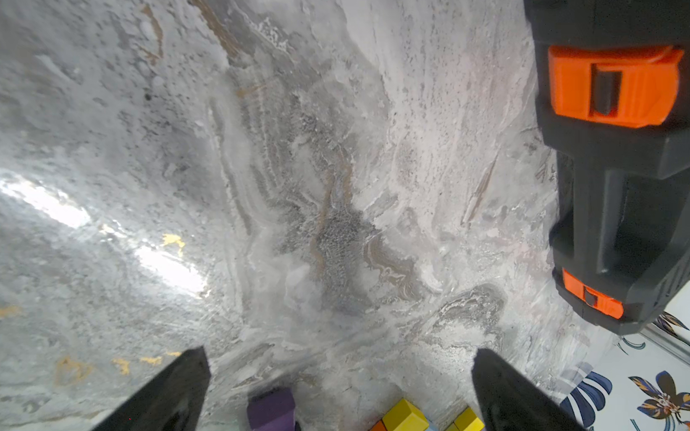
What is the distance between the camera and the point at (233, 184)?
Approximately 0.125 metres.
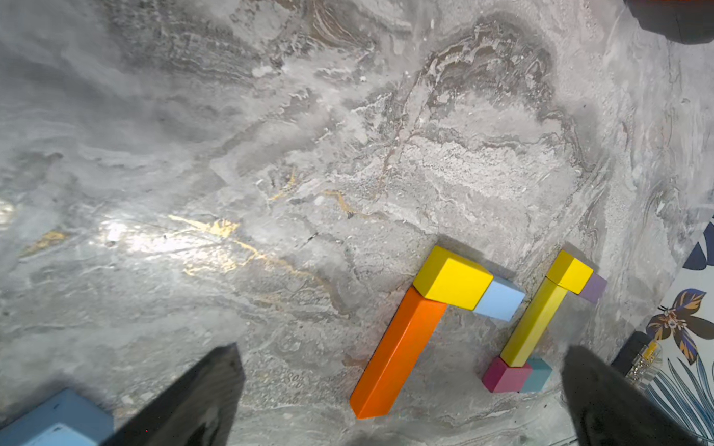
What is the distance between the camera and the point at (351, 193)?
Approximately 0.180 metres.
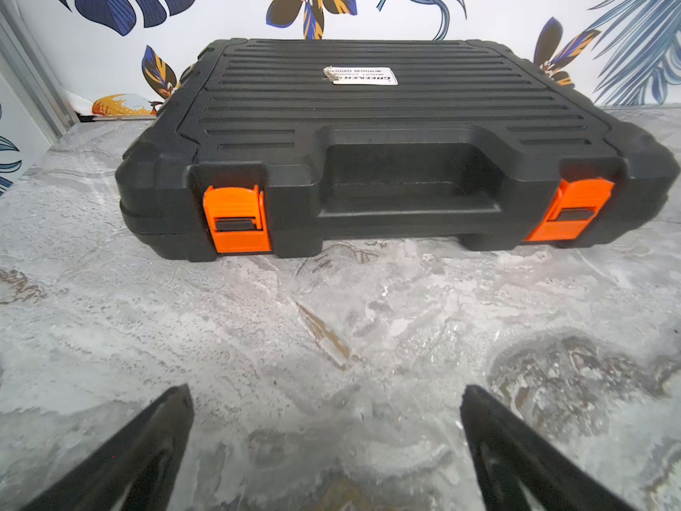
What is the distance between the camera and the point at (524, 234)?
Approximately 0.208 metres.
